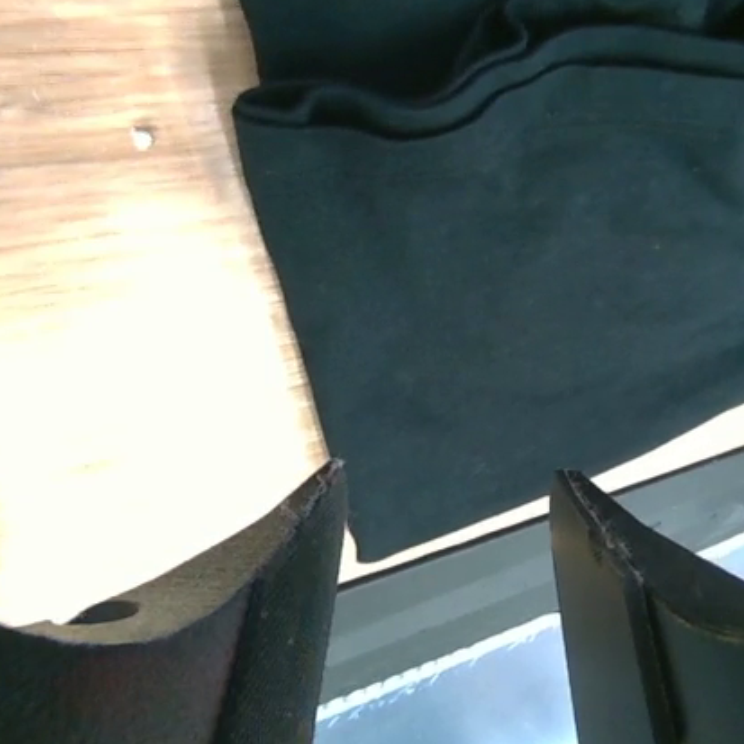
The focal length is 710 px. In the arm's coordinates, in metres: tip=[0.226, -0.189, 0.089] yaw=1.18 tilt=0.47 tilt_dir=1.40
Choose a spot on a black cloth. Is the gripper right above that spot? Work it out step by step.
Black cloth: pixel (580, 199)
Where the gripper would land: (334, 287)
Offset right in the picture ≈ 0.078 m
Offset up in the picture ≈ 0.010 m
Picture right, in the arm's axes = (cos(yaw), sin(yaw)) = (cos(1.18), sin(1.18)) = (0.381, 0.925)
Picture up, in the arm's axes = (-sin(yaw), cos(yaw)) = (-0.925, 0.381)
Move = offset right × picture right + offset up × picture up = 0.078 × (0.381, 0.925) + 0.010 × (-0.925, 0.381) = (0.020, 0.076) m
Target = tip + move = (0.226, -0.189) + (0.020, 0.076) = (0.246, -0.113) m
Length of the move = √(0.020² + 0.076²) = 0.079 m
Lined up (within 0.02 m)? 0.079 ≥ 0.02, so no
